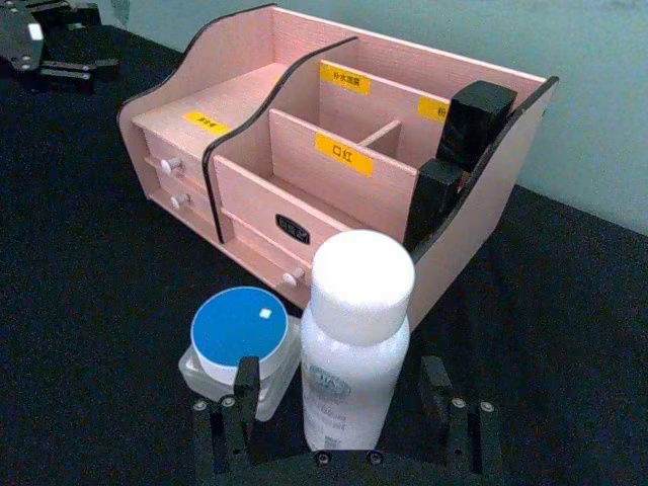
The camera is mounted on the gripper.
am i right that the blue lid @ 238,339 is further from camera than point 547,15
True or false?

false

Let me know how far beyond the white cap @ 361,284 the tiered storage box @ 253,197 sits along the viewing direction.

roughly 5.7 inches

Depth estimate for point 588,26, please.

roughly 12.5 inches

How far from the camera would you say point 372,351 is?

roughly 5.6 inches

